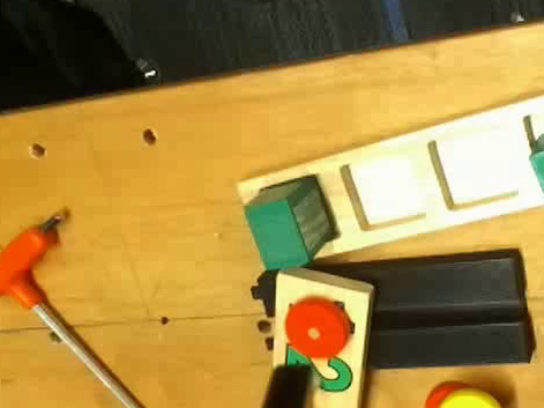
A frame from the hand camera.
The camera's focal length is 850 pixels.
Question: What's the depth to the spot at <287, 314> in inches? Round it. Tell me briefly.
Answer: Relative to the camera, the spot at <287, 314> sits at a depth of 19 in.

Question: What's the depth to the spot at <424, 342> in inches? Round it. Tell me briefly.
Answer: Relative to the camera, the spot at <424, 342> sits at a depth of 18 in.

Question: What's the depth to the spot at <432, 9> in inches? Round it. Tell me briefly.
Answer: Relative to the camera, the spot at <432, 9> sits at a depth of 51 in.

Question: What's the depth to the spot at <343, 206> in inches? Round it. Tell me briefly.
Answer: Relative to the camera, the spot at <343, 206> sits at a depth of 18 in.

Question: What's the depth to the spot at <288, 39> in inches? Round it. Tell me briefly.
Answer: Relative to the camera, the spot at <288, 39> sits at a depth of 56 in.

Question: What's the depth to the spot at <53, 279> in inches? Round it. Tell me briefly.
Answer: Relative to the camera, the spot at <53, 279> sits at a depth of 23 in.

